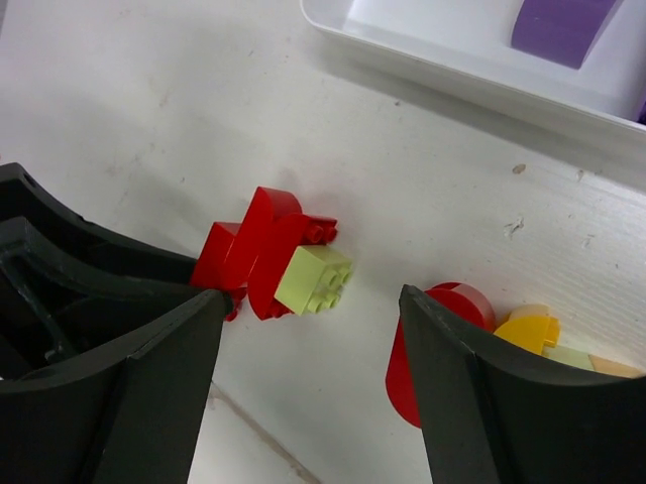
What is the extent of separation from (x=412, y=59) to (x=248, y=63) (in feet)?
0.425

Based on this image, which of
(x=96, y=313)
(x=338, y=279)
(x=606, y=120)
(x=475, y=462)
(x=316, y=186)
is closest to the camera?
(x=475, y=462)

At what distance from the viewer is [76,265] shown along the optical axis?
0.164 meters

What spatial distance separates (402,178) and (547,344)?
0.103 meters

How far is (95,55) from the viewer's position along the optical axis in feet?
1.104

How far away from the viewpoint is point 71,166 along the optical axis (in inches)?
13.92

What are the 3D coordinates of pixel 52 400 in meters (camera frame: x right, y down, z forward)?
(-0.040, 0.023, 0.058)

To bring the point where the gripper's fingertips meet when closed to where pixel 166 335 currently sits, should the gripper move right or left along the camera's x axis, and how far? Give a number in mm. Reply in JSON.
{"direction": "left", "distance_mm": 34}

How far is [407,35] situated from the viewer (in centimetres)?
20.5

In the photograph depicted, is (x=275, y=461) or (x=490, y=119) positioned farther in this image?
(x=275, y=461)

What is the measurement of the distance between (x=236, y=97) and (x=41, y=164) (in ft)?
0.794

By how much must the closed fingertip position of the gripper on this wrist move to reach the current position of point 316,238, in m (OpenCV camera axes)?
(0.001, -0.023, 0.060)

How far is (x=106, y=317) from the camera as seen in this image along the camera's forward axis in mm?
183

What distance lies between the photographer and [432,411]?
4.23 inches

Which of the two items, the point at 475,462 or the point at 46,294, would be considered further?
the point at 46,294

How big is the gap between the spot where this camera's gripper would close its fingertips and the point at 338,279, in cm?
6.4

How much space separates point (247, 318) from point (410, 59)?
0.177 m

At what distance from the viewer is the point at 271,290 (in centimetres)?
21.1

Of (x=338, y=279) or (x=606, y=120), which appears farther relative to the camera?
(x=338, y=279)

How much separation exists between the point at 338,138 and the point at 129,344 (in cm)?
16.7

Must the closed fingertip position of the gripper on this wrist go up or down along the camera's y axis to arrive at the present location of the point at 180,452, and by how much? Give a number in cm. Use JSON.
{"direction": "down", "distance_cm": 3.7}

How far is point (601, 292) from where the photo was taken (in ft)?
0.550

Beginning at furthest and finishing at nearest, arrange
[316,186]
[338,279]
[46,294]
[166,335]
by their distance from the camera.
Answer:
[316,186] > [338,279] > [46,294] > [166,335]

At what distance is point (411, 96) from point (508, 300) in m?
0.113

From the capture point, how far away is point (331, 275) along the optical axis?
0.666 ft

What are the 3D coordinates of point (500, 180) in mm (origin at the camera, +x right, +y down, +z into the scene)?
(82, -30, 187)

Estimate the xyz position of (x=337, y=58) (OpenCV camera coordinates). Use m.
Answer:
(0.007, -0.106, 0.227)
